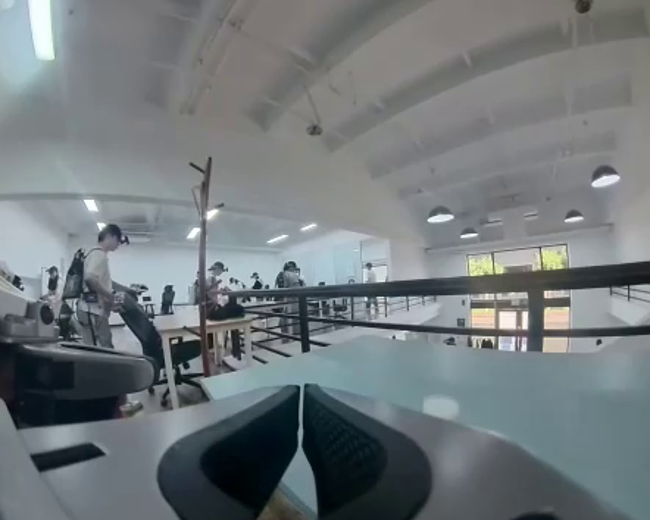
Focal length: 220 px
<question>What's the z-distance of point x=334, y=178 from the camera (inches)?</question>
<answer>about 175.8 inches</answer>
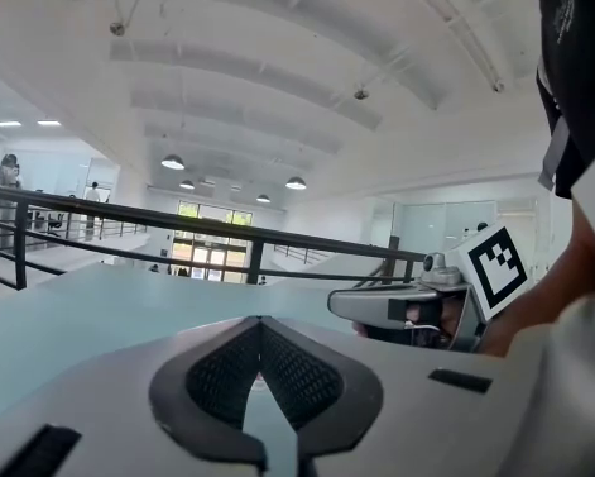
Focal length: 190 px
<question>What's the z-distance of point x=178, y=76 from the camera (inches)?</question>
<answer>about 97.0 inches</answer>
